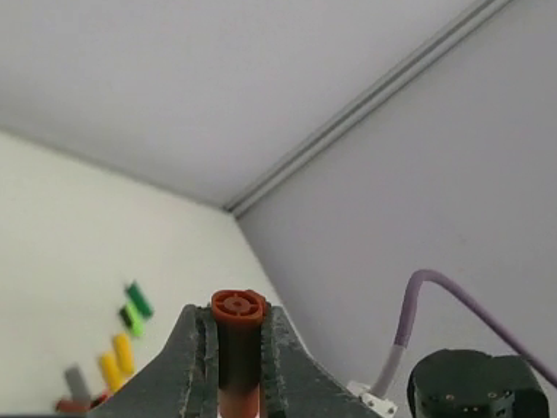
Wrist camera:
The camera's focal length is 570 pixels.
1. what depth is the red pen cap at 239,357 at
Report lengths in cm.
~12.7 cm
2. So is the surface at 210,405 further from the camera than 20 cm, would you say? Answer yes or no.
no
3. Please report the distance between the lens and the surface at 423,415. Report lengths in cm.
~32.5 cm
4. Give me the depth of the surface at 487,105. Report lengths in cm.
~88.8 cm
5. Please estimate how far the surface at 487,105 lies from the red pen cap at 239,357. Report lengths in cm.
~84.7 cm
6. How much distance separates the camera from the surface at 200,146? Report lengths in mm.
~842 mm
